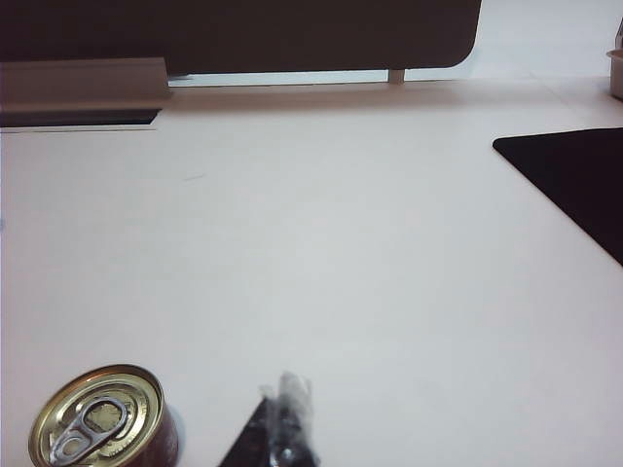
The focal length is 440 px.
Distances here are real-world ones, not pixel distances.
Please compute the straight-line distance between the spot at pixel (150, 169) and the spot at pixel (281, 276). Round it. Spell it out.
Twenty-two centimetres.

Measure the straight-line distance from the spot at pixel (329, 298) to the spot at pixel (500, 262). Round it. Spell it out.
Thirteen centimetres.

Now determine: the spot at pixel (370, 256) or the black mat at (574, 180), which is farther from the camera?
The black mat at (574, 180).

